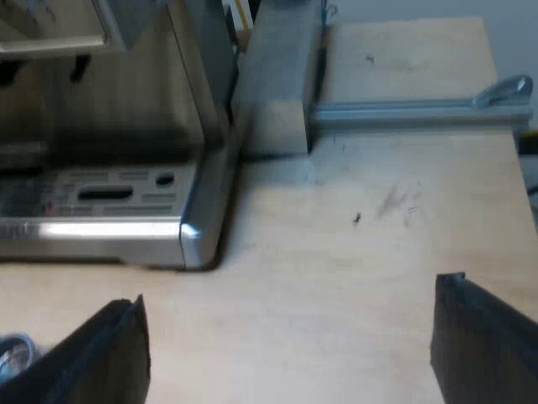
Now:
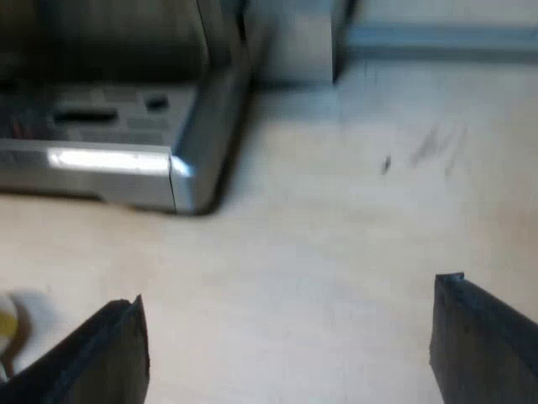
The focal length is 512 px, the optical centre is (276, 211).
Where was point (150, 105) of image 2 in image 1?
[160, 182]
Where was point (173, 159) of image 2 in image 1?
[182, 225]
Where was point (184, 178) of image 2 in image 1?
[192, 240]
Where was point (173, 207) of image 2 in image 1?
[183, 265]
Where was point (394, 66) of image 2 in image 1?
[357, 137]
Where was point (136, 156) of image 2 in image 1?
[151, 225]
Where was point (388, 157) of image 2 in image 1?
[358, 213]
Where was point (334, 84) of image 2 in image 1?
[309, 154]
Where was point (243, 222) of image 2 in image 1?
[242, 274]
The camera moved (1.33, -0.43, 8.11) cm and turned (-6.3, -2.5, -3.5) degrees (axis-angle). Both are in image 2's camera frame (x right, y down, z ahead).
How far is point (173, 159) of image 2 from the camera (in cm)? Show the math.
In image 1: (182, 225)
Lens distortion: small
Corrected for the turn = (182, 225) rotated by (6.3, 2.5, 3.5) degrees = (206, 164)
Parallax in x = 206 - 173 = 33 px
Pixels from centre = 206 - 276 = -70 px
Depth = (focal length · move right - pixels from centre · move ahead) / parallax = (512 · 1.33 - (-70) · 8.11) / 33 = (680.96 - (-567.7)) / 33 = 1248.66 / 33 = 37.8 cm
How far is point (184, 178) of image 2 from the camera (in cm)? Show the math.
In image 1: (192, 240)
Lens distortion: small
Corrected for the turn = (192, 240) rotated by (6.3, 2.5, 3.5) degrees = (215, 179)
Parallax in x = 215 - 184 = 31 px
Pixels from centre = 215 - 276 = -61 px
Depth = (focal length · move right - pixels from centre · move ahead) / parallax = (512 · 1.33 - (-61) · 8.11) / 31 = (680.96 - (-494.71)) / 31 = 1175.67 / 31 = 37.9 cm
